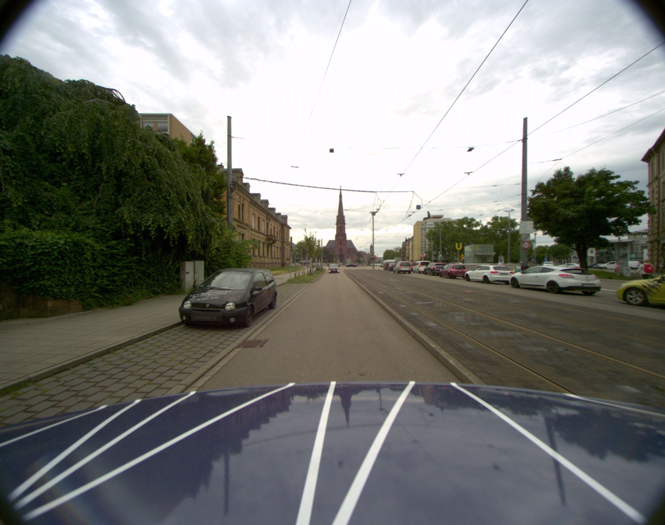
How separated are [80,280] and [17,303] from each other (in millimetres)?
1130

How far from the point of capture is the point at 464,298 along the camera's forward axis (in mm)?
10136

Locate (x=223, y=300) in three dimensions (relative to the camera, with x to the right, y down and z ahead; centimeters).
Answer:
(-263, 85, 558)

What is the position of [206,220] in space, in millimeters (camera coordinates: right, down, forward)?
(-5550, -1953, 10159)

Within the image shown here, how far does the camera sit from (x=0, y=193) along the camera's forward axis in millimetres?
5848

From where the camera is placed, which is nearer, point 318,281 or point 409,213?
point 409,213

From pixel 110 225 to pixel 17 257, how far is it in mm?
2180

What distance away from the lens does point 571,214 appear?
2169cm

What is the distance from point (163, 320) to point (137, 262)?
327 centimetres

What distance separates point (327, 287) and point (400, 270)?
18622 mm

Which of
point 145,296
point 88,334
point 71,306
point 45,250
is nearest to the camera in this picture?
point 88,334

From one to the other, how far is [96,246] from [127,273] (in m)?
1.31

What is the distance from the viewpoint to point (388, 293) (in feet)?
37.7

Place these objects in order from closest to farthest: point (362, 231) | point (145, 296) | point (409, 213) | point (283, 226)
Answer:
point (145, 296) < point (409, 213) < point (362, 231) < point (283, 226)

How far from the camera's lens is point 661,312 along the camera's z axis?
7.58 meters

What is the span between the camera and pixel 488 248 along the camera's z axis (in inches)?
1404

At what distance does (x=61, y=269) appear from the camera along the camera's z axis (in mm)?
5782

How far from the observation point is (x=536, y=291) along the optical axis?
13.4m

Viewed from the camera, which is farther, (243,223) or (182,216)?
(243,223)

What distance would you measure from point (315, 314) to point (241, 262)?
1048 cm

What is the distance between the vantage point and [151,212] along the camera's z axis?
7.83 metres

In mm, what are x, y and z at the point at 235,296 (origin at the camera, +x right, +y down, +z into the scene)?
(-2433, 777, 5776)

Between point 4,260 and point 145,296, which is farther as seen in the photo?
point 145,296
